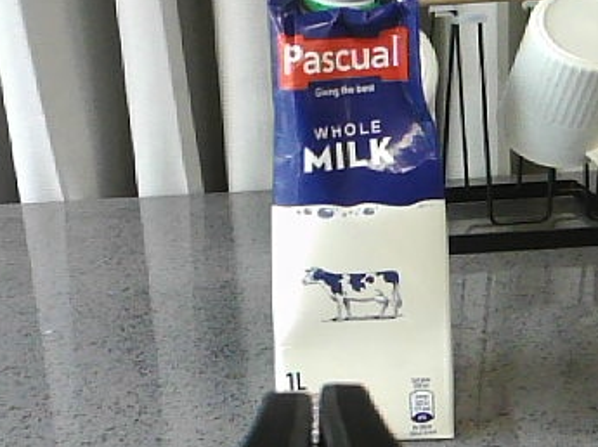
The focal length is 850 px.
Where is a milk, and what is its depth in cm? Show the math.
Position in the image: (357, 196)
Endpoints: (273, 198), (443, 194)
Size in the image = sqrt((443 - 273)^2 + (198 - 194)^2) = 170 px
True size: about 6.5 cm
Distance from the camera = focal length * true size / size in the image = 850 * 6.5 / 170 = 32.5 cm
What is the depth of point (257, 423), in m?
0.101
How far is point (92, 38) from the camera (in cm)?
75.5
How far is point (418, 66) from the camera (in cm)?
31.7
